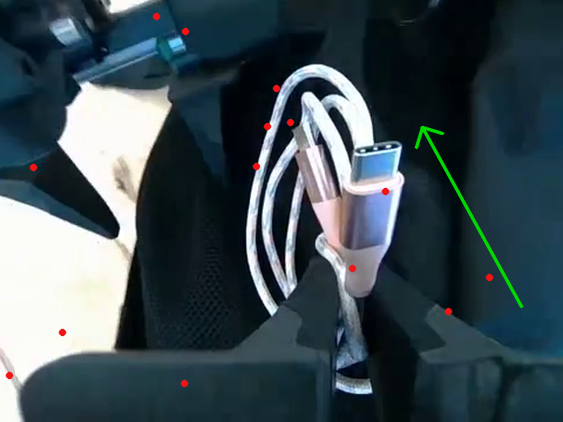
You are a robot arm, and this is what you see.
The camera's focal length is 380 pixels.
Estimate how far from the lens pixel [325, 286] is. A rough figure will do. 8 centimeters
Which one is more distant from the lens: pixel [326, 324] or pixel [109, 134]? Pixel [109, 134]
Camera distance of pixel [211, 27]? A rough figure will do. 14 centimeters
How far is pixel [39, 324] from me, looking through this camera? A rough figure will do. 30 centimeters
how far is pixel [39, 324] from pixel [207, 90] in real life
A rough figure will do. 25 centimeters
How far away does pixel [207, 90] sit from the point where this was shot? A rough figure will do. 16 centimeters
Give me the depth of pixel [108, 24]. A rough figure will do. 14 centimeters
